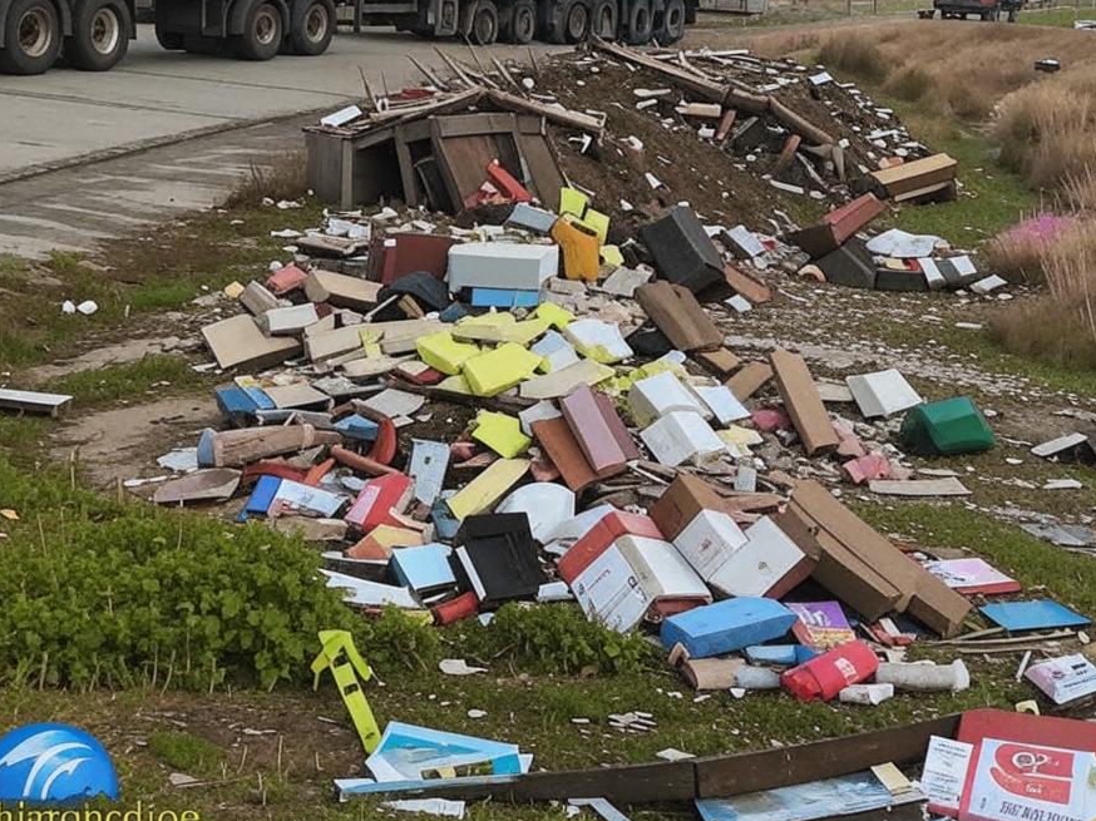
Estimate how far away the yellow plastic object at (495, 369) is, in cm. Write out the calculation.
Edges: (466, 387), (534, 353)
Real size ≈ 37.5 cm
Size in the image = √((534 - 466)² + (387 - 353)²) = 76 px
Focal length ≈ 1510 px
Distance = focal length × real size / size in the image = 1510 × 37.5 / 76 = 745.1 cm
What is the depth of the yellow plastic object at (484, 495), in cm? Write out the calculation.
Edges: (455, 518), (528, 459)
Real size ≈ 39.9 cm
Size in the image = √((528 - 455)² + (518 - 459)²) = 94 px
Distance = focal length × real size / size in the image = 1510 × 39.9 / 94 = 640.9 cm
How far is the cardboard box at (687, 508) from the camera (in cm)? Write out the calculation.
Edges: (652, 521), (710, 485)
Real size ≈ 26.7 cm
Size in the image = √((710 - 652)² + (521 - 485)²) = 68 px
Distance = focal length × real size / size in the image = 1510 × 26.7 / 68 = 592.9 cm
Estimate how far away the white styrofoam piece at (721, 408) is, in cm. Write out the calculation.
Edges: (703, 385), (739, 423)
Real size ≈ 26.8 cm
Size in the image = √((739 - 703)² + (423 - 385)²) = 52 px
Distance = focal length × real size / size in the image = 1510 × 26.8 / 52 = 778.2 cm
